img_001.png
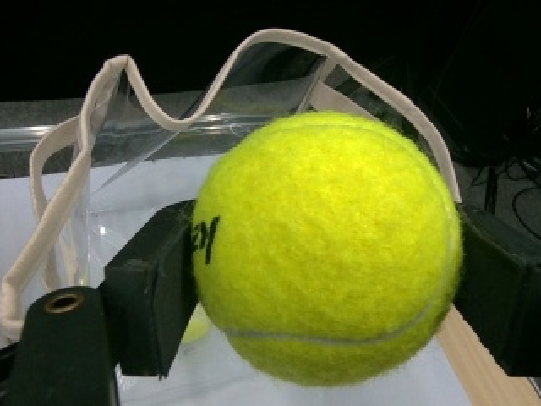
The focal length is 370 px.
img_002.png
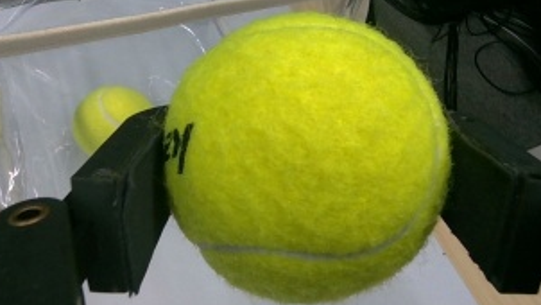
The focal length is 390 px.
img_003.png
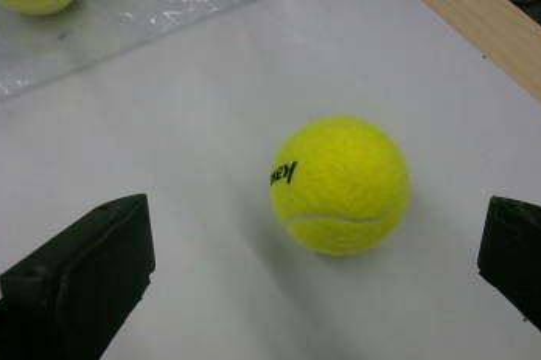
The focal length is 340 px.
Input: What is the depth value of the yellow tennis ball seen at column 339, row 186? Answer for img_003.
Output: 5.1 inches from the camera.
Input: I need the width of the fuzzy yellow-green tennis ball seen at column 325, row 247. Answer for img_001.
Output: Probably around 2.4 inches.
